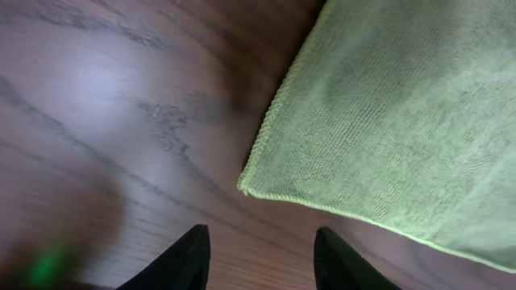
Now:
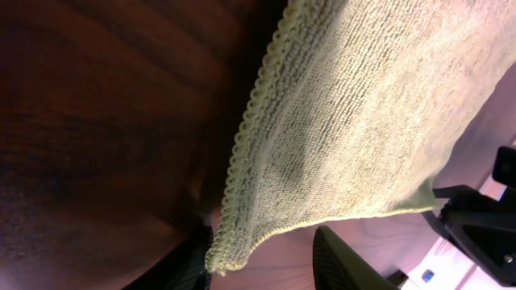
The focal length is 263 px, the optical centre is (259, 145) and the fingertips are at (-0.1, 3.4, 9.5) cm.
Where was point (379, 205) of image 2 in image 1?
[426, 229]
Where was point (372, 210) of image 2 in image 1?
[417, 231]
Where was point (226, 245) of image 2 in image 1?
[249, 174]
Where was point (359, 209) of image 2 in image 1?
[397, 221]
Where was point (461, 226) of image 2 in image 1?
out of view
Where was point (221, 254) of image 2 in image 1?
[246, 179]
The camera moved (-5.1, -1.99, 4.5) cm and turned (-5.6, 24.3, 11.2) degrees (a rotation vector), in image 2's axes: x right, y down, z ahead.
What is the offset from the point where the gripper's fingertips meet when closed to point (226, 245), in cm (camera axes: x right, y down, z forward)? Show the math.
Same point in image 1: (249, 174)
Lens distortion: small
With the camera's turn undone = (249, 174) rotated by (5.6, -24.3, -11.2) degrees = (133, 163)
Parallax in x = 133 − 226 = -93 px
Pixels from centre = 133 − 259 = -126 px
Depth = (focal length × move right − pixels from centre × move ahead) ÷ parallax = (263 × (-5.1) − (-126) × 4.5) ÷ (-93) = (-1341.3 − (-567)) ÷ (-93) = -774.3 ÷ (-93) = 8.3 cm
Right of the camera = (x − centre x) × depth ÷ focal length = (226 − 259) × 8.3 ÷ 263 = -1.0 cm
Down from the camera = (y − centre y) × depth ÷ focal length = (245 − 145) × 8.3 ÷ 263 = 3.2 cm
Offset = (right, down, depth) − fingertips = (-1.0, 3.2, 8.3) − (-0.1, 3.4, 9.5) = (-0.9, -0.2, -1.2) cm
Would closing now pinch that exact spot? yes
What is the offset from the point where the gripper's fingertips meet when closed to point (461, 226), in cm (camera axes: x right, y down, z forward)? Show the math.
Same point in image 1: out of view, so can't triangulate
Depth ≈ 24.3 cm
Right of the camera ≈ 19.0 cm
Down from the camera ≈ 7.6 cm
Offset = (right, down, depth) − fingertips = (19.0, 7.6, 24.3) − (-0.1, 3.4, 9.5) = (19.1, 4.2, 14.8) cm
Would closing now pinch that exact spot? no
